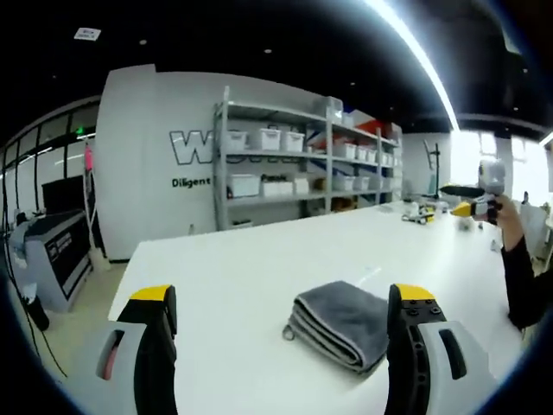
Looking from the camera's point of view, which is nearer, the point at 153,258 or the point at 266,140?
the point at 153,258

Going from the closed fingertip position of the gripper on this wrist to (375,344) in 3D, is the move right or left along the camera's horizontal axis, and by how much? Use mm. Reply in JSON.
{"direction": "right", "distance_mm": 144}

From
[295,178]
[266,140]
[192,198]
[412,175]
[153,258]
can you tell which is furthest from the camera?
[412,175]

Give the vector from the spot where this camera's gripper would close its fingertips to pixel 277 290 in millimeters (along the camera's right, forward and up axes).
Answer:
(-2, 295, -157)

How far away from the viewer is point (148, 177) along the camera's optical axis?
1.826 metres

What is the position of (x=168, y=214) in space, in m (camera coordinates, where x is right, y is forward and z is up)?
(-1.441, 2.055, -0.106)

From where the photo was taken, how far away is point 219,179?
2.223 metres

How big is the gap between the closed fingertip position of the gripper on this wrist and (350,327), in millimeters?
207

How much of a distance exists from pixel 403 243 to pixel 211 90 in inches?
107.64

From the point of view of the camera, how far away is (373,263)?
0.531 meters

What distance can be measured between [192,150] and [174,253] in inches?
76.32

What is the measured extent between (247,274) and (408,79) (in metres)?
3.688

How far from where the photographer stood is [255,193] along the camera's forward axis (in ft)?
7.654

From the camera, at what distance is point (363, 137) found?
3.235 metres

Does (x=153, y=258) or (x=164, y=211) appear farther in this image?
(x=164, y=211)

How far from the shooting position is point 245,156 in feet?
8.302

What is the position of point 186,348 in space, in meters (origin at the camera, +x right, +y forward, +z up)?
(-0.164, 0.216, -0.249)

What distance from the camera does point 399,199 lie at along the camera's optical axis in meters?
4.438

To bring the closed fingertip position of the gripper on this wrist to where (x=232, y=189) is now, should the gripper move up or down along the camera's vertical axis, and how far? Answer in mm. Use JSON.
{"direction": "up", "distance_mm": 253}

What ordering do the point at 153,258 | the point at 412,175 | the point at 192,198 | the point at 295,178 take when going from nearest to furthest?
the point at 153,258, the point at 192,198, the point at 295,178, the point at 412,175

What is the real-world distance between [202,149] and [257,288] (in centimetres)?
223.0

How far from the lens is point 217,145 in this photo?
86.65 inches

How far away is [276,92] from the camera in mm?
2584

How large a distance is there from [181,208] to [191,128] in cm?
106.5

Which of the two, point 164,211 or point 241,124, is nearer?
point 164,211

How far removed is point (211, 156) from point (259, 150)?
78.4cm

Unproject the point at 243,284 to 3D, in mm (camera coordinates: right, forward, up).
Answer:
(-96, 443, -202)
